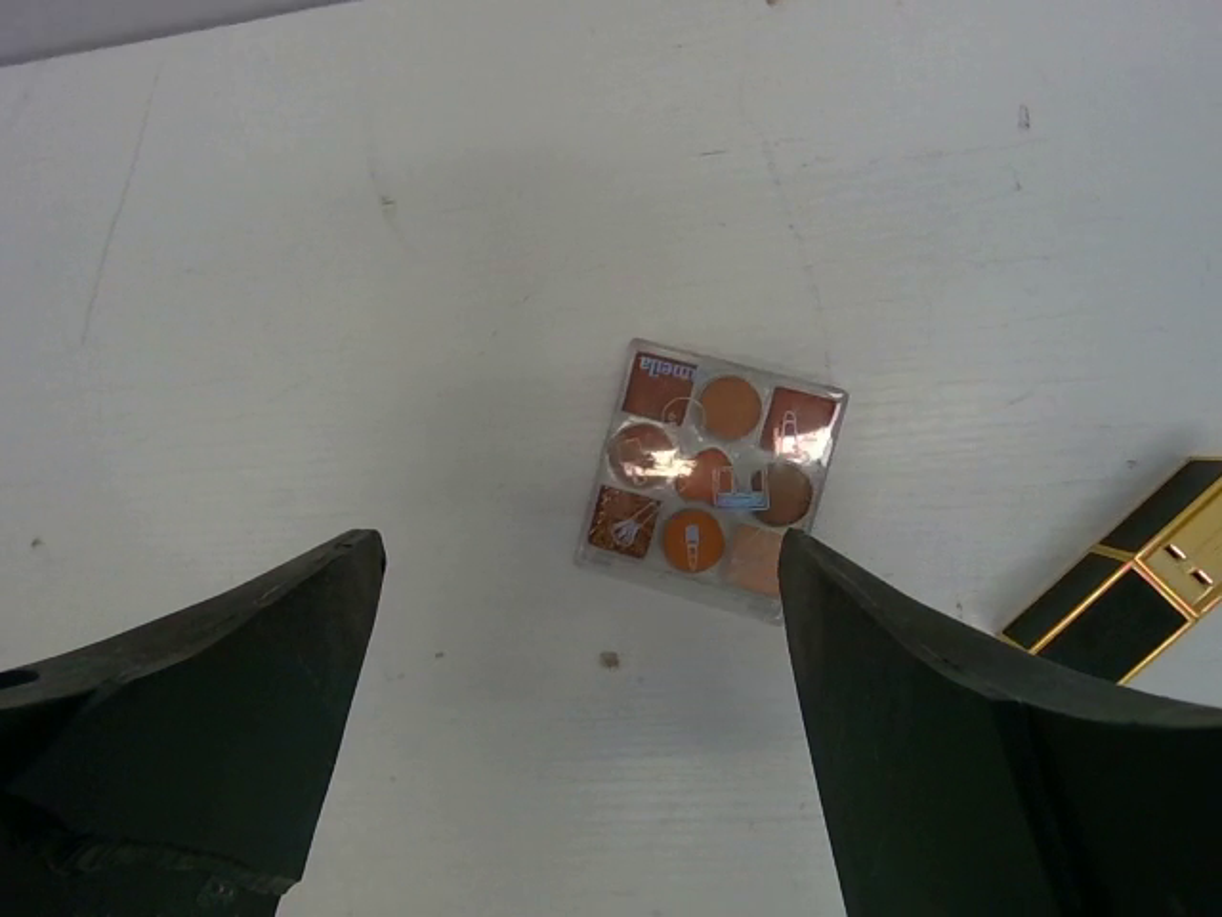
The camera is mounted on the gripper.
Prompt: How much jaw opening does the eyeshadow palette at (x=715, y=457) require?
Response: ~2.5 inches

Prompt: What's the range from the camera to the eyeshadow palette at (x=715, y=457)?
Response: ~8.7 inches

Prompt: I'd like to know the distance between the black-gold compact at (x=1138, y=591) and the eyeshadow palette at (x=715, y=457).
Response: ~4.5 inches

